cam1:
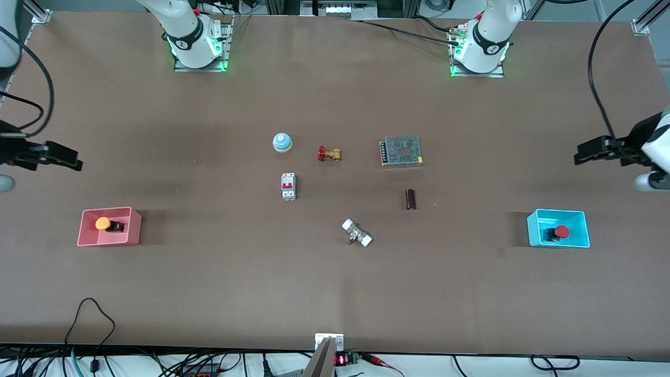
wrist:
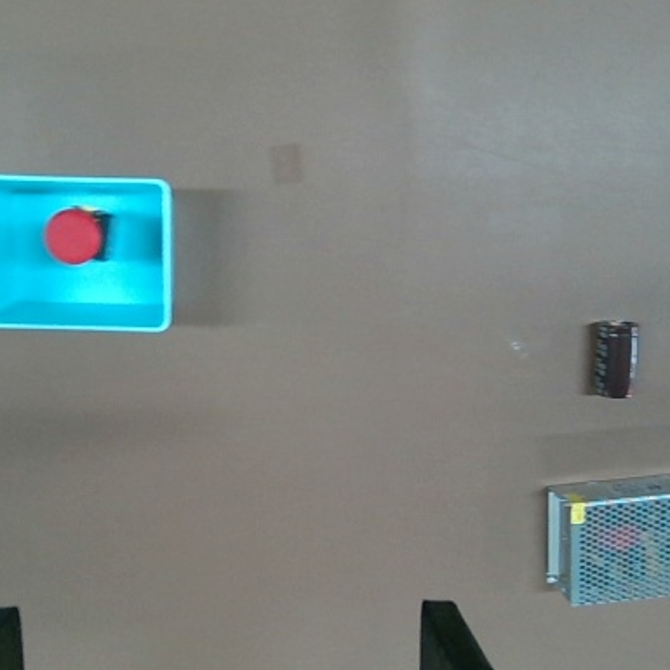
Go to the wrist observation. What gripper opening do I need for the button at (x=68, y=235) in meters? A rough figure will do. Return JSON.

{"result_m": 0.04}

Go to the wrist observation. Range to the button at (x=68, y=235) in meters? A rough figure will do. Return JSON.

{"result_m": 0.47}

